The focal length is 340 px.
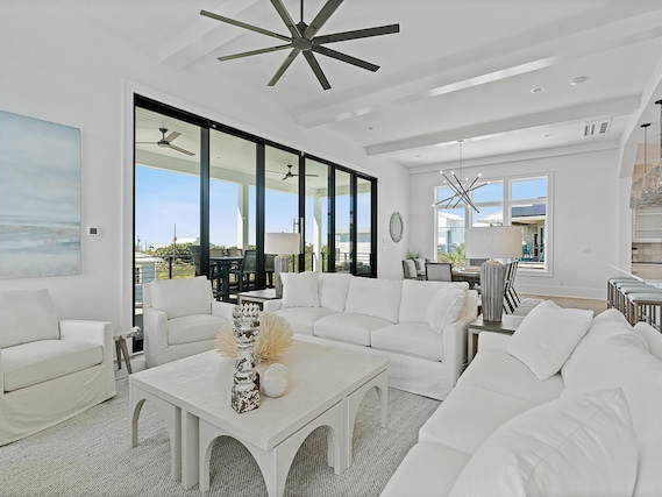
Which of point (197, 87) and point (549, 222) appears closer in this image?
point (197, 87)

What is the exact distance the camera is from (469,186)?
873 cm

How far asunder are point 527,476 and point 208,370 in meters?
1.76

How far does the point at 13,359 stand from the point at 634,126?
25.2ft

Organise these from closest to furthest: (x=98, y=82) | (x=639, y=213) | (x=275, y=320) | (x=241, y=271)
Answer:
(x=275, y=320) < (x=98, y=82) < (x=241, y=271) < (x=639, y=213)

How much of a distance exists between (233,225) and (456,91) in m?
3.57

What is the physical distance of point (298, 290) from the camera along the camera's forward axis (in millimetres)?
3967

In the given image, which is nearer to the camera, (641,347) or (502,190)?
(641,347)

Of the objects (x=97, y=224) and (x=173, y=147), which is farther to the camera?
(x=173, y=147)

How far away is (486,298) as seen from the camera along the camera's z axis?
3027mm

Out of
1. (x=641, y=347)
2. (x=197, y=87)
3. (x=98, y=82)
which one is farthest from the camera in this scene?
(x=197, y=87)

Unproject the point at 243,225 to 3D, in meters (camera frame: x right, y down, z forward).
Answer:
(-1.29, -0.34, 5.05)

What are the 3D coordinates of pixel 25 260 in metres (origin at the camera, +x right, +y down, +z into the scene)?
(-2.53, 0.10, 2.80)

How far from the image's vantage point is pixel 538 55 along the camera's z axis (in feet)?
11.8

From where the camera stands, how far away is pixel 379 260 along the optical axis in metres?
8.09

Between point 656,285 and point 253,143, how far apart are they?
593 cm

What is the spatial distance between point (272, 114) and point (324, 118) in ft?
2.59

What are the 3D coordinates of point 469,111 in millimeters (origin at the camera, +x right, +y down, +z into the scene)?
(2185, -2173, 5491)

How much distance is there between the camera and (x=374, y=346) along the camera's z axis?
3024 millimetres

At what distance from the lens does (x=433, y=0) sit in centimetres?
305

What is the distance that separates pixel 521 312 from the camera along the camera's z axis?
5.86 meters

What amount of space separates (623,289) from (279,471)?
4.96m

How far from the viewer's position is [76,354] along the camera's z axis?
7.66ft
